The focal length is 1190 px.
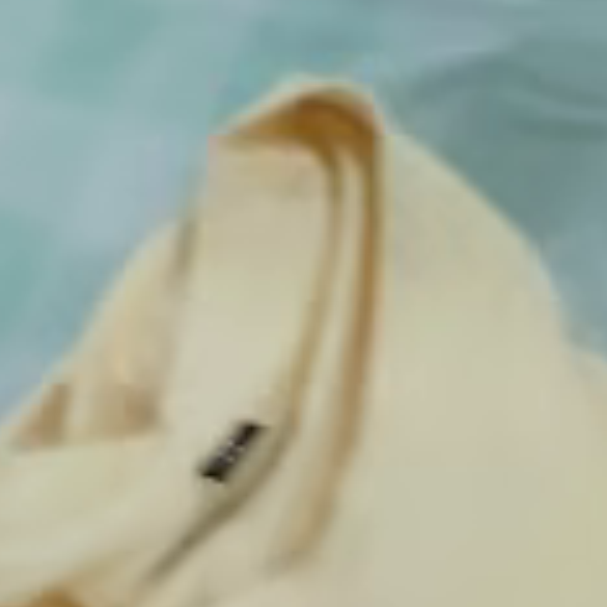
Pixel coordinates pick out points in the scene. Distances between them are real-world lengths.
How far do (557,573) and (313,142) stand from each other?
0.441ft

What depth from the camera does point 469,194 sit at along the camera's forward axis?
0.320 meters

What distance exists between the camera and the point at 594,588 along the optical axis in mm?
278

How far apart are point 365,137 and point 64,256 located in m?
0.118

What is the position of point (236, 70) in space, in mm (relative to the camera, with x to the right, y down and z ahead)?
(-21, -71, 376)

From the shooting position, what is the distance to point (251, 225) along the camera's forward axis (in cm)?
33.9

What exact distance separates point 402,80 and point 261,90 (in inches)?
1.82

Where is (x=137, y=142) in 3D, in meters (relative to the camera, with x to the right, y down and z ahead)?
(-0.054, -0.052, 0.389)

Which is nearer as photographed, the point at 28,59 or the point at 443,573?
the point at 443,573

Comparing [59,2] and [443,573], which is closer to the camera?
[443,573]

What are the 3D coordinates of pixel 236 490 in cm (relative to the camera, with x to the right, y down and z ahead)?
(-1.8, 5.0, 31.6)

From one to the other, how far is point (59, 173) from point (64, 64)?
3.9cm

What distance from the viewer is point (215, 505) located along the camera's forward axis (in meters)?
0.317

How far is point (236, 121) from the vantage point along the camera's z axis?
37.0cm

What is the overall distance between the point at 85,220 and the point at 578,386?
6.95 inches

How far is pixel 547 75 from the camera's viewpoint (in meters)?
0.324

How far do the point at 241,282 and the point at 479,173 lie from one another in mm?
70

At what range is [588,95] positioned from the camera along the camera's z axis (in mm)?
317

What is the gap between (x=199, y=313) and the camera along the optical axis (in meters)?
0.337

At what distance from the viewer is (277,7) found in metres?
0.373
